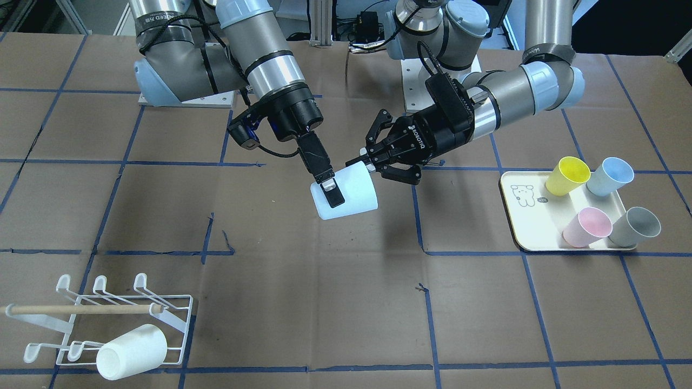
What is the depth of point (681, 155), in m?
1.041
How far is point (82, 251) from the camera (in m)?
0.830
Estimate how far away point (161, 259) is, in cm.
82.9
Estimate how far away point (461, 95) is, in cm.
49.2
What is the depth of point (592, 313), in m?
0.819
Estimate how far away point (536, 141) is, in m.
1.044
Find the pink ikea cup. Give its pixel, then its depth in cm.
(590, 225), 88.0 cm
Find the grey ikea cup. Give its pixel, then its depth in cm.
(633, 228), 85.5 cm
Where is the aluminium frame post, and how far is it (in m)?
(320, 10), 1.085 m
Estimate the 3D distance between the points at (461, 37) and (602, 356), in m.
0.785
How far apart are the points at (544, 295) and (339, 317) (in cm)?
45.3
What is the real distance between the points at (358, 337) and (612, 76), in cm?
113.4
